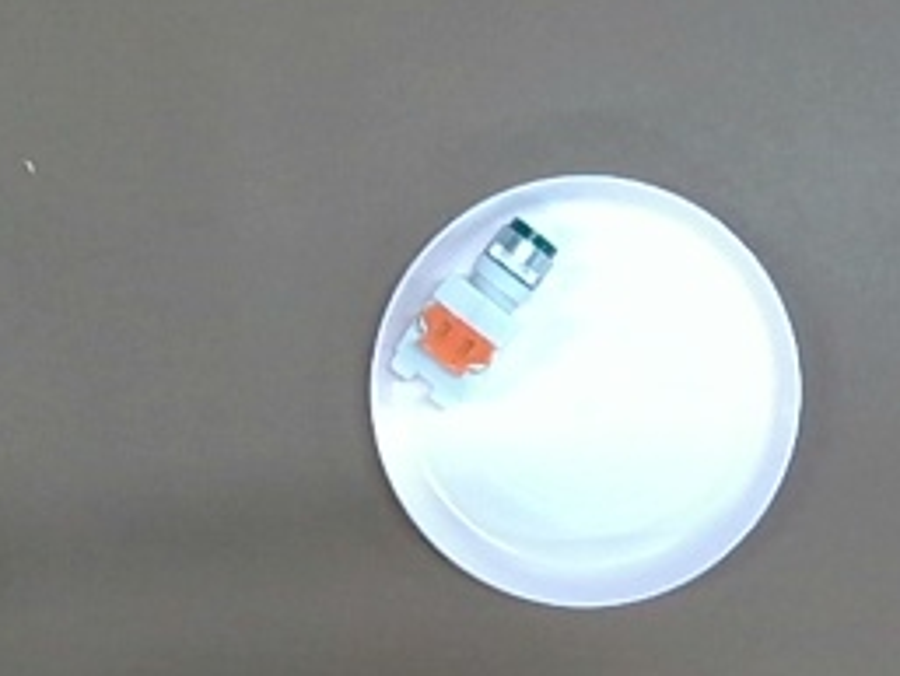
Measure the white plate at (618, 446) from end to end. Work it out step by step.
True span ~ 18.4 cm
Endpoints: (586, 176), (586, 604)
Apparent span = 604 - 176 = 428 px
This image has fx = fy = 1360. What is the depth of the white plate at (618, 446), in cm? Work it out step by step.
Distance = focal length * true span / apparent span = 1360 * 18.4 / 428 = 58.5 cm
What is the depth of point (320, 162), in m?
0.581
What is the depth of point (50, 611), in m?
0.607
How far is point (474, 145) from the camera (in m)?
0.580
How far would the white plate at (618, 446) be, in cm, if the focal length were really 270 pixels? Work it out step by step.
Distance = focal length * true span / apparent span = 270 * 18.4 / 428 = 11.6 cm
